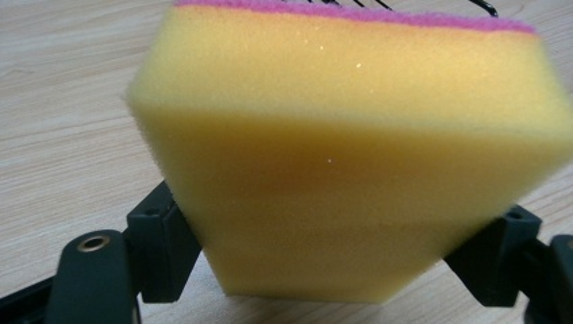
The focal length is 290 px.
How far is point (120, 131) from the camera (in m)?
0.18
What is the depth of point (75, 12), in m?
0.25
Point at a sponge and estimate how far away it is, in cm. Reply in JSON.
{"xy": [354, 128], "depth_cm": 4.0}
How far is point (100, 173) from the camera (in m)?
0.16
